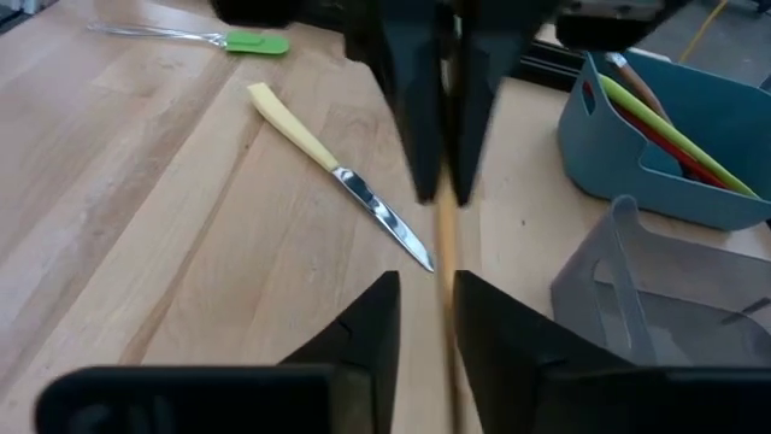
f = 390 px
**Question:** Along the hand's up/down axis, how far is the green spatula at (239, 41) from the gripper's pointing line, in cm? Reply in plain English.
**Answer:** The up/down offset of the green spatula at (239, 41) from the tool axis, in the gripper's frame, is 8.5 cm up.

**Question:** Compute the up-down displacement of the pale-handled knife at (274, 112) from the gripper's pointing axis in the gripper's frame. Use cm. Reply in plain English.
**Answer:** Aligning the fingers with the pale-handled knife at (274, 112), as seen in the wrist camera, takes a vertical move of 2.5 cm up.

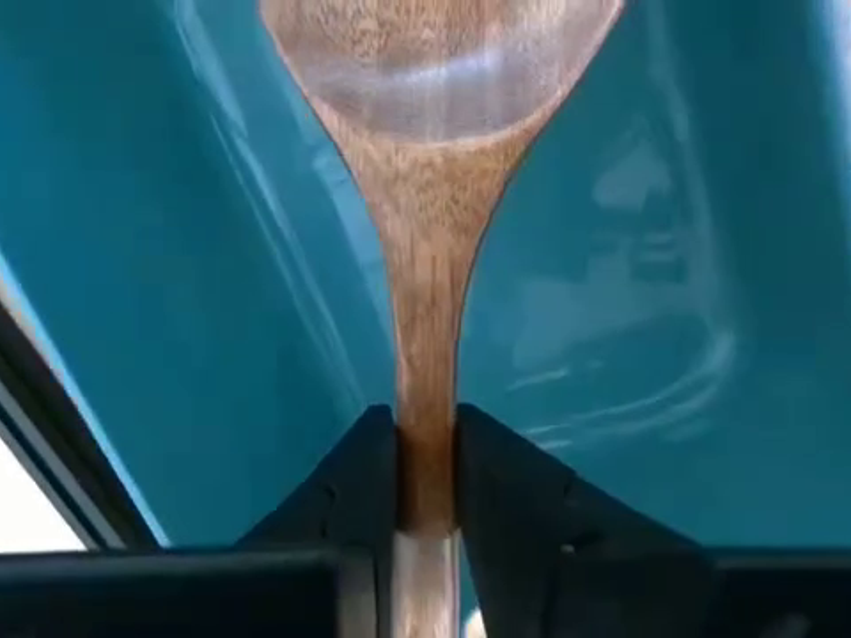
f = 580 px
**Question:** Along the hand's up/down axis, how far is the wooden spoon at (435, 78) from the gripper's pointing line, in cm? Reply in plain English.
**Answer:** The up/down offset of the wooden spoon at (435, 78) from the tool axis, in the gripper's frame, is 6.0 cm up.

